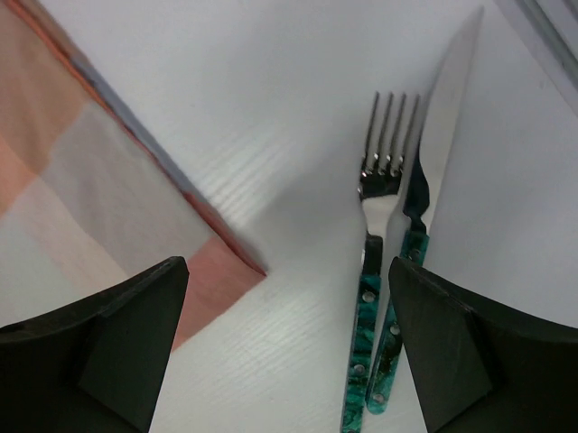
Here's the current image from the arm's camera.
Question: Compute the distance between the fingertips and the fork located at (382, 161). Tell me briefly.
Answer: Approximately 3.5 inches.

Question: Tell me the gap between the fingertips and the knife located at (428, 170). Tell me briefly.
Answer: My estimate: 4.0 inches.

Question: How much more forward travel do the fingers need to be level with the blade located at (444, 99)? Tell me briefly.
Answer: About 3.5 inches, forward only.

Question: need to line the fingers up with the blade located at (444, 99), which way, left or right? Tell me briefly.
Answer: Confirmed: right.

